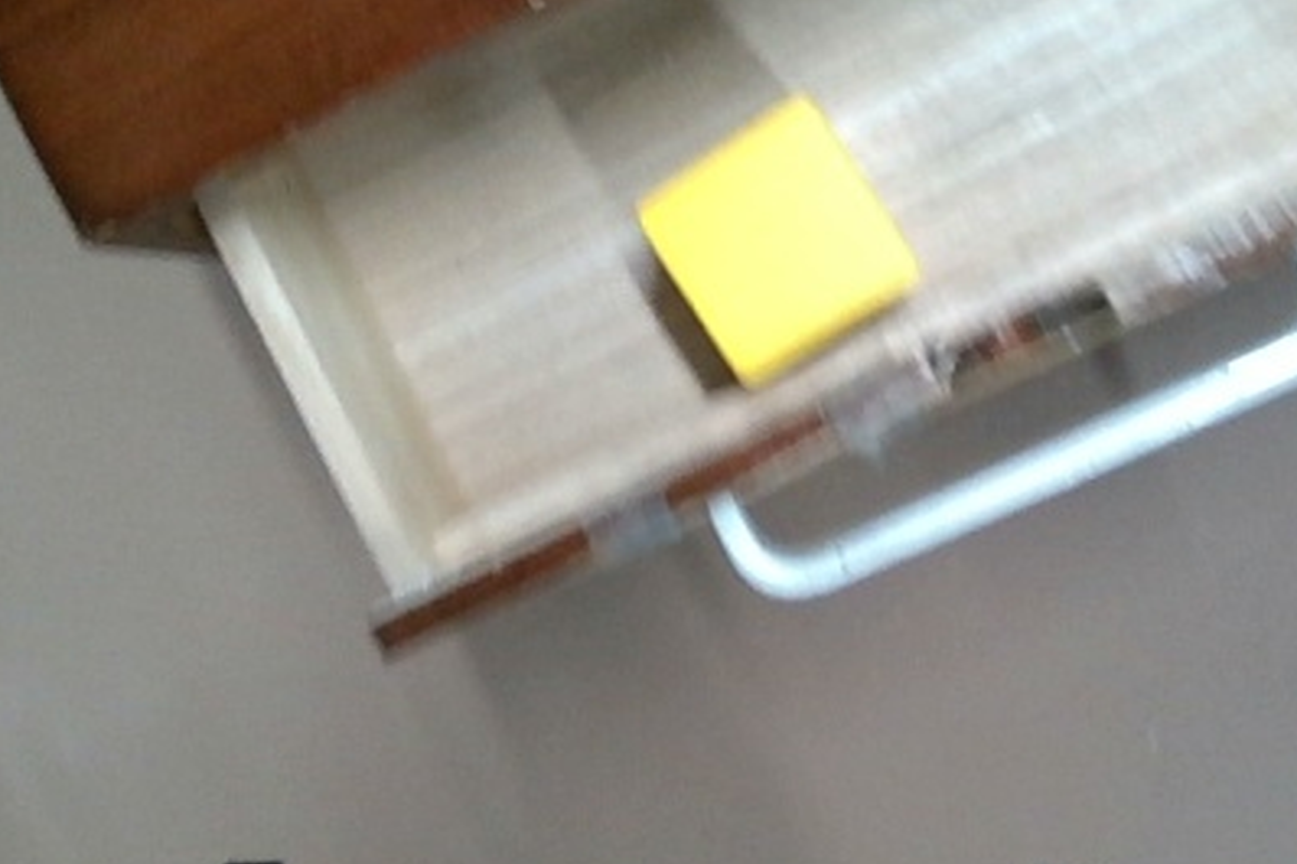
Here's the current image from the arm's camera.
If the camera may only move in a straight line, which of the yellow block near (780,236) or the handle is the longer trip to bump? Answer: the handle
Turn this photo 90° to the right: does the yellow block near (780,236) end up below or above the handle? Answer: above
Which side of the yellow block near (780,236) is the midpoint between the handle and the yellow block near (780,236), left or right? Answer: right
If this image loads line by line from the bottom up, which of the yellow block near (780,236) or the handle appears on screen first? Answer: the handle
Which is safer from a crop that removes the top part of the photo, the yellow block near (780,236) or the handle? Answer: the handle
